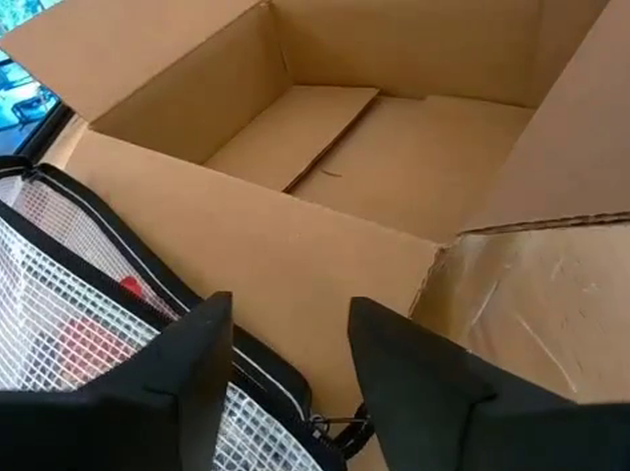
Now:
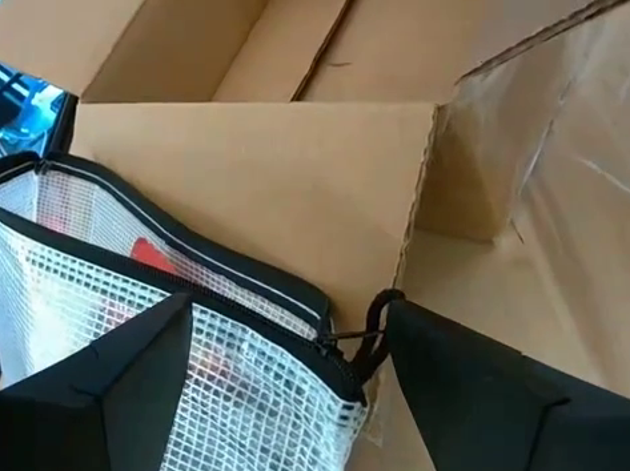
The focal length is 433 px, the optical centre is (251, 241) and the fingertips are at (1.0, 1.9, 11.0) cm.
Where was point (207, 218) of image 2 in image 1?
[199, 277]
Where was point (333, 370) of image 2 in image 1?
[328, 454]
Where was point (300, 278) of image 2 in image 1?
[280, 357]
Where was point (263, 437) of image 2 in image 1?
out of view
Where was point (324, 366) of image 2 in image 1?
[318, 448]
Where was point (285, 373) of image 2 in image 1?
[275, 446]
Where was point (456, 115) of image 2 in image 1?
[450, 259]
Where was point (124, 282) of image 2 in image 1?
[113, 308]
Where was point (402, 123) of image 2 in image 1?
[408, 252]
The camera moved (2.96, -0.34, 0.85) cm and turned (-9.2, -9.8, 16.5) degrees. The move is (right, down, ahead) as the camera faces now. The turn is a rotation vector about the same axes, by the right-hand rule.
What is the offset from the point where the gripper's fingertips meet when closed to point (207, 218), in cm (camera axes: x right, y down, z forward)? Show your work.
Same point in image 1: (199, 277)
Lens distortion: small
Corrected for the turn = (199, 277) rotated by (9.2, 9.8, -16.5) degrees = (275, 211)
Parallax in x = 275 − 207 = 68 px
Pixels from centre = 275 − 251 = 24 px
Depth = (focal length × move right − pixels from centre × move ahead) / parallax = (433 × 2.96 − 24 × 0.85) / 68 = (1281.68 − 20.4) / 68 = 1261.28 / 68 = 18.5 cm
Right of the camera = (x − centre x) × depth / focal length = (207 − 251) × 18.5 / 433 = -1.9 cm
Down from the camera = (y − centre y) × depth / focal length = (218 − 241) × 18.5 / 433 = -1.0 cm
From the fingertips = (right, down, depth) − fingertips = (-1.9, -1.0, 18.5) − (1.0, 1.9, 11.0) = (-2.9, -2.9, 7.5) cm
If I closed now, would that point be between the fingertips? no
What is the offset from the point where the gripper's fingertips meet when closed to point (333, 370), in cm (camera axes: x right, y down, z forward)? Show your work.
Same point in image 1: (328, 454)
Lens distortion: small
Corrected for the turn = (328, 454) rotated by (9.2, 9.8, -16.5) degrees = (448, 343)
Parallax in x = 448 − 333 = 115 px
Pixels from centre = 448 − 251 = 197 px
Depth = (focal length × move right − pixels from centre × move ahead) / parallax = (433 × 2.96 − 197 × 0.85) / 115 = (1281.68 − 167.45) / 115 = 1114.23 / 115 = 9.7 cm
Right of the camera = (x − centre x) × depth / focal length = (333 − 251) × 9.7 / 433 = 1.8 cm
Down from the camera = (y − centre y) × depth / focal length = (370 − 241) × 9.7 / 433 = 2.9 cm
From the fingertips = (right, down, depth) − fingertips = (1.8, 2.9, 9.7) − (1.0, 1.9, 11.0) = (0.8, 1.0, -1.3) cm
If I closed now, would that point be between the fingertips? yes
